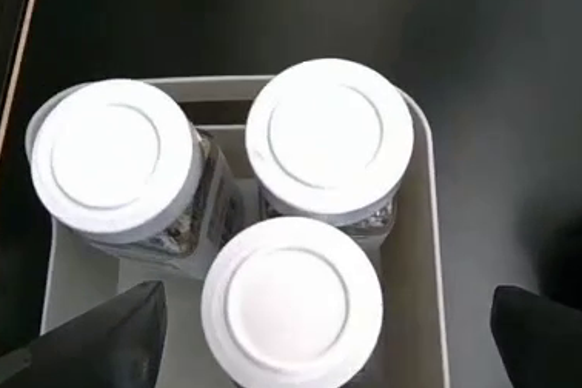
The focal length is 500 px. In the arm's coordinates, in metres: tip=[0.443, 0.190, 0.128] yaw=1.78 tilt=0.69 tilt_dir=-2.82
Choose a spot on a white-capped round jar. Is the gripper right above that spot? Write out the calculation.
White-capped round jar: pixel (290, 301)
Where the gripper would land: (333, 316)
Offset right in the picture ≈ -0.011 m
Offset up in the picture ≈ 0.003 m
Picture right, in the arm's axes = (cos(yaw), sin(yaw)) = (cos(1.78), sin(1.78)) = (-0.208, 0.978)
Picture up, in the arm's axes = (-sin(yaw), cos(yaw)) = (-0.978, -0.208)
Move = offset right × picture right + offset up × picture up = -0.011 × (-0.208, 0.978) + 0.003 × (-0.978, -0.208) = (-0.001, -0.011) m
Target = tip + move = (0.443, 0.190) + (-0.001, -0.011) = (0.442, 0.179) m
Length of the move = √((-0.001)² + (-0.011)²) = 0.011 m
Lined up (within 0.02 m)? 0.011 < 0.02, so yes
